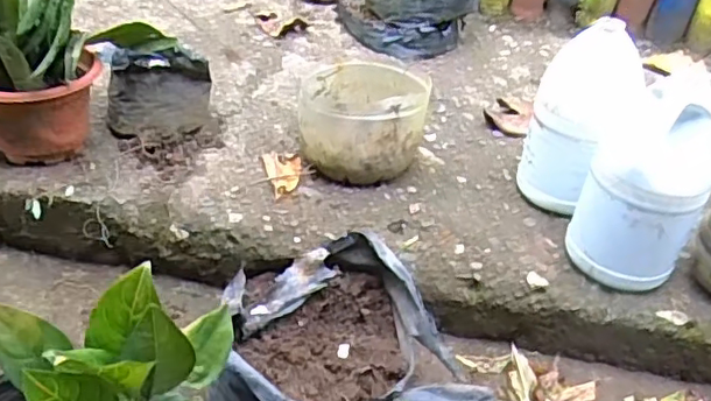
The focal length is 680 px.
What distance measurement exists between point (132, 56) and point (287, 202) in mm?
360

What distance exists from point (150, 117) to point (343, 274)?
41.7 cm

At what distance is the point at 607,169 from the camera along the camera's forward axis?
2.941 feet

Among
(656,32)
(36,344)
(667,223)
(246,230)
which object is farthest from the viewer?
(656,32)

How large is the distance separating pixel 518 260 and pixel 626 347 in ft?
0.637

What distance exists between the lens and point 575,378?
39.21 inches

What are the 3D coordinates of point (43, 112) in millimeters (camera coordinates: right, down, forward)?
(-433, -122, 945)

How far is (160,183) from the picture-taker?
3.358 ft

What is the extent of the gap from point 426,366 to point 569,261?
0.260 meters

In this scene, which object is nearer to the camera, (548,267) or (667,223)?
(667,223)

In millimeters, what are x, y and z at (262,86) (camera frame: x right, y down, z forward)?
(-177, -217, 1298)

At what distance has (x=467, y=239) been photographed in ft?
3.336

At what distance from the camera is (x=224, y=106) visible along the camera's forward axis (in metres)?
1.242

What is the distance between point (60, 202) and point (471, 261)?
591 mm

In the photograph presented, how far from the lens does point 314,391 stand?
0.796 meters

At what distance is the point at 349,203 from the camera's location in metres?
1.045

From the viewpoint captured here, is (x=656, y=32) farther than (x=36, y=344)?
Yes

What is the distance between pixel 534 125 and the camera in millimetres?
1036

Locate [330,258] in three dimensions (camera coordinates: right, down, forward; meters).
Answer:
(-0.033, 0.075, 0.885)

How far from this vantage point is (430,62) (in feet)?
4.741

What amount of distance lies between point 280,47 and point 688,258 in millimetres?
881

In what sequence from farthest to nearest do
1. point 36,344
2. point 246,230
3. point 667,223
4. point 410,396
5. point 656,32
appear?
point 656,32
point 246,230
point 667,223
point 410,396
point 36,344

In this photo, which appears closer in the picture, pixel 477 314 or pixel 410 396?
pixel 410 396
